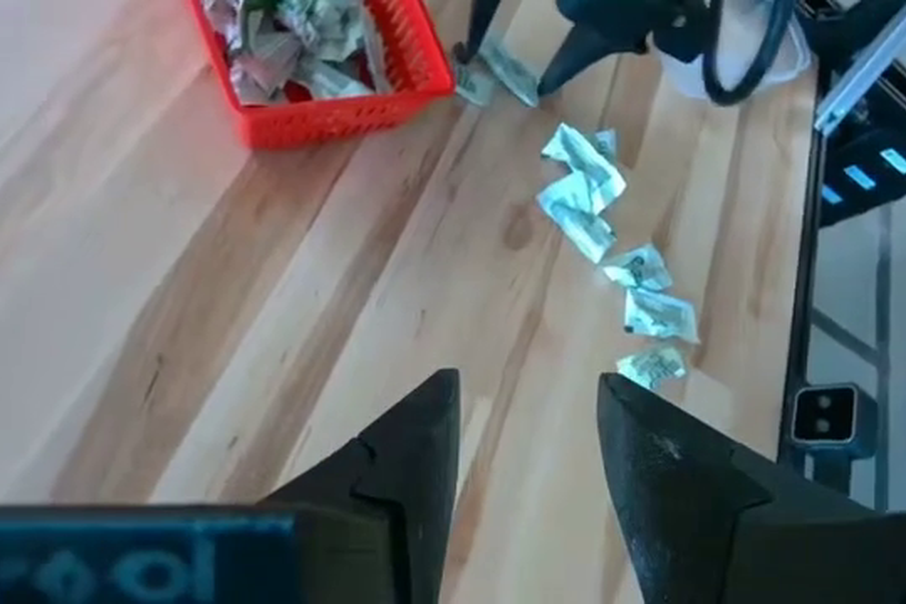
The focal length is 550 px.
Q1. Operator question: is the small square red plastic bin @ (279, 126) on the right of the gripper?
A1. No

Q2. How deep is the small square red plastic bin @ (279, 126) relative to the fingertips, in the gripper's pointing direction?
A2. 17.4 centimetres

Q3. Given the wrist camera frame, should the end effector be moved up or down to point directly at the small square red plastic bin @ (279, 126)?
A3. Up

